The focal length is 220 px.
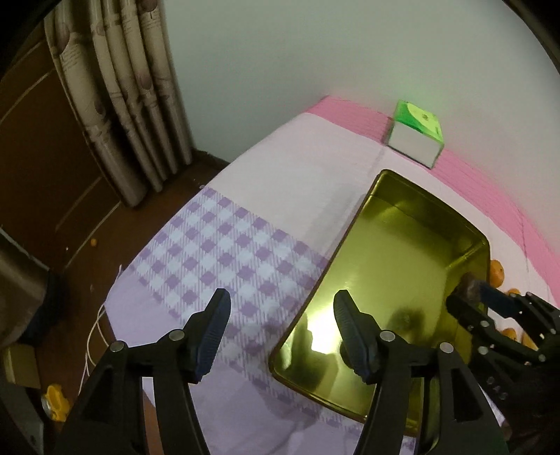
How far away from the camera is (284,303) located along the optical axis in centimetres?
18.9

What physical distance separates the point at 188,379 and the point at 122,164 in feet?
3.095

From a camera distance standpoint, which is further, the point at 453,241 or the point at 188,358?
the point at 453,241

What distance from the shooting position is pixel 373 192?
0.247 metres

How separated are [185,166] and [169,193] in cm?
17.8

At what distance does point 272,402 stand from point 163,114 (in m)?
1.019

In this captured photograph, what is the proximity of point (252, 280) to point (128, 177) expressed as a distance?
34.79 inches

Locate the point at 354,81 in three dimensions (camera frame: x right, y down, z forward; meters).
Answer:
(0.164, -0.346, 0.368)

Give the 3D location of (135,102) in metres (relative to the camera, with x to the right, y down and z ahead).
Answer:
(-0.549, -0.510, 0.559)

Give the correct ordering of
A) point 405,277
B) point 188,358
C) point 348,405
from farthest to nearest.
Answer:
point 405,277 → point 348,405 → point 188,358

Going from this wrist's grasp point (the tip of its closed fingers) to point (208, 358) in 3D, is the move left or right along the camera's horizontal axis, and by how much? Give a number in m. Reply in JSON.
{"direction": "left", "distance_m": 0.029}

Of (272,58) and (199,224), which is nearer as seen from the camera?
(199,224)

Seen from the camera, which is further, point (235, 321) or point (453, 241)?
point (453, 241)

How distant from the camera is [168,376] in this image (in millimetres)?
52

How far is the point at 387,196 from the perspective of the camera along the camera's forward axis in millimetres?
243

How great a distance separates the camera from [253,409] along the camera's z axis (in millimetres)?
138

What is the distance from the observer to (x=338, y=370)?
0.157m

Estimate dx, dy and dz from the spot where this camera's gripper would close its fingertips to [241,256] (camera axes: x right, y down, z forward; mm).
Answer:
(-39, -15, 80)

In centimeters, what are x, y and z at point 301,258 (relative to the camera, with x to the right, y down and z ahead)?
(2.1, 2.1, 21.2)

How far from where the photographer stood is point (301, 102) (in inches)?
19.32

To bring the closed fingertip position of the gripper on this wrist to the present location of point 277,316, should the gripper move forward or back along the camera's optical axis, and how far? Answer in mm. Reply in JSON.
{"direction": "forward", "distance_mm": 52}

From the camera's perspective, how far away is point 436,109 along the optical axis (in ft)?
0.982

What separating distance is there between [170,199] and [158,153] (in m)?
0.229

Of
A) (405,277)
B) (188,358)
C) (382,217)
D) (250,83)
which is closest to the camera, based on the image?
(188,358)

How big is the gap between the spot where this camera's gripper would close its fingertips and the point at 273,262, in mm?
79

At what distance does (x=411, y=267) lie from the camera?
20.8 centimetres

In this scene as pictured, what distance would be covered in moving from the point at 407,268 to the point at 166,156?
3.302ft
